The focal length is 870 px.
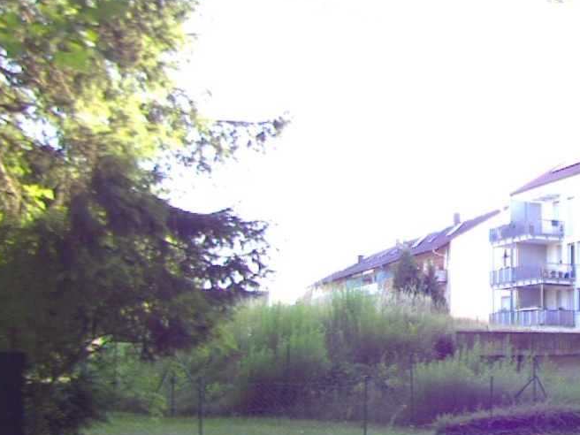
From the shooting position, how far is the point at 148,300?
13.9 m

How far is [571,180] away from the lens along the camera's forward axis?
53144 mm

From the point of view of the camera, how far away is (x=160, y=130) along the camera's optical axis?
13225 mm

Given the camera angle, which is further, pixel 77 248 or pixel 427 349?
pixel 427 349

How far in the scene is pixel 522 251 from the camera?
182ft

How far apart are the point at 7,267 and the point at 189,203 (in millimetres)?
2662

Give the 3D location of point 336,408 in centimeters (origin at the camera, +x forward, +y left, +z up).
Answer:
(1846, -94, -385)

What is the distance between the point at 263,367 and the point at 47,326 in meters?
6.92

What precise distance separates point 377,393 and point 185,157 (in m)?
6.23

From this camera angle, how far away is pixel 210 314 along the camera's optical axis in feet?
43.3

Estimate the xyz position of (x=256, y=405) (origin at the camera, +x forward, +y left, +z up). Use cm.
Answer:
(1926, 70, -388)

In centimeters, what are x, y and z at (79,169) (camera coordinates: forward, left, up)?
(1197, 250, 53)

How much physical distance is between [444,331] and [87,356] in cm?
986

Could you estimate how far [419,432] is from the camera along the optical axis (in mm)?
14608

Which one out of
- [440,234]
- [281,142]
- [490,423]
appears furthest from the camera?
[440,234]

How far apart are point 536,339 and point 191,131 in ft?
32.8

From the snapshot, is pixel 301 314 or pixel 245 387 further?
pixel 301 314

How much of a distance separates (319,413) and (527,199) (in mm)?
41944

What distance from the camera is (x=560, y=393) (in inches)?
693

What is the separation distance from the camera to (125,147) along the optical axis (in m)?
10.9

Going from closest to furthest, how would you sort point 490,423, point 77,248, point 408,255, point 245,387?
point 77,248, point 490,423, point 245,387, point 408,255

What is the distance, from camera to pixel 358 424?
661 inches

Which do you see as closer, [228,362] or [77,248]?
[77,248]
